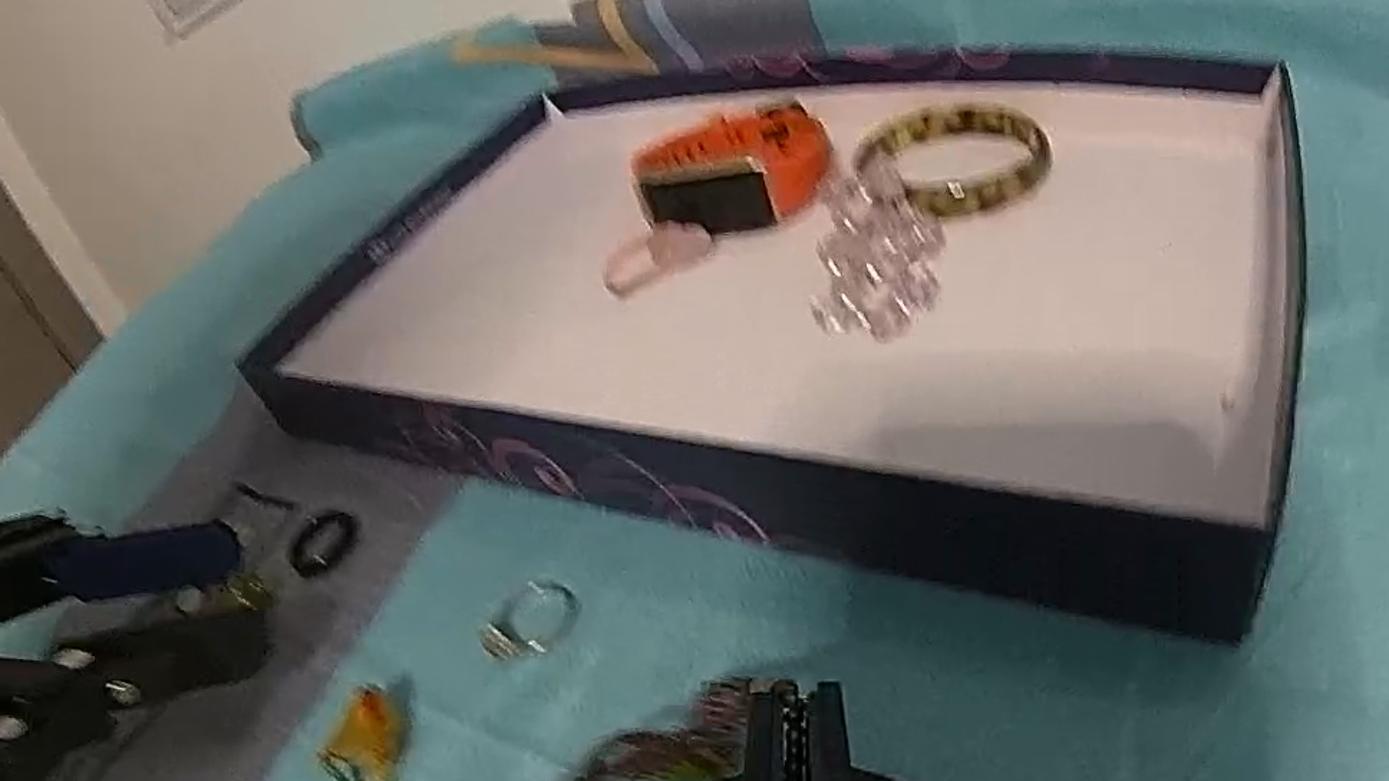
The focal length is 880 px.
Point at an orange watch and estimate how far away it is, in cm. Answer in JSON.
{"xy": [736, 171], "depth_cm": 25.0}
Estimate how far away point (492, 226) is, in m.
0.324
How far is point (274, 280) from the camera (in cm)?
38.3
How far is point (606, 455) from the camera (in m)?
0.180
